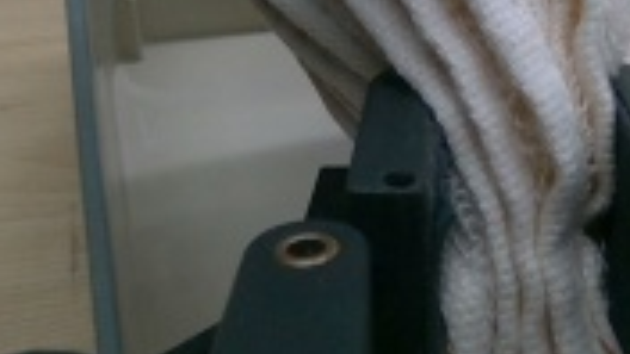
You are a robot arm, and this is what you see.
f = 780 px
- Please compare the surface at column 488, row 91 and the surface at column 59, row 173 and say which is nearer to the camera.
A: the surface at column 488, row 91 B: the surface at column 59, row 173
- A
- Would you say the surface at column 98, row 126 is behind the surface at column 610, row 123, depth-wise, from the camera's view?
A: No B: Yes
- B
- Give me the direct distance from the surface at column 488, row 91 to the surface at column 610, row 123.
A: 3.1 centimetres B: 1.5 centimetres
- B
